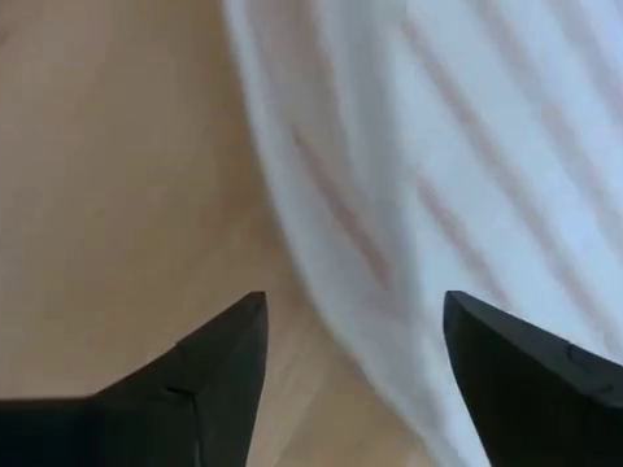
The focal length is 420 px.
How far is the surface at (143,383) from me, looking through this camera? Its depth is about 6.0 centimetres.
How far apart are the surface at (205,23) and the surface at (143,383) in real space, point to point? My estimate is 11.6 centimetres.
Check: the surface at (61,48) nearer than 5 centimetres to camera? no
Range to the surface at (221,266)? Somewhere near 14.0 centimetres.
At what distance from the camera does the surface at (380,411) appear? 16.1 centimetres.
Distance of the surface at (378,20) from the lens? The depth is 15.2 centimetres.
In this picture, how far from the camera is the surface at (100,83)? Looks like 12.7 centimetres.
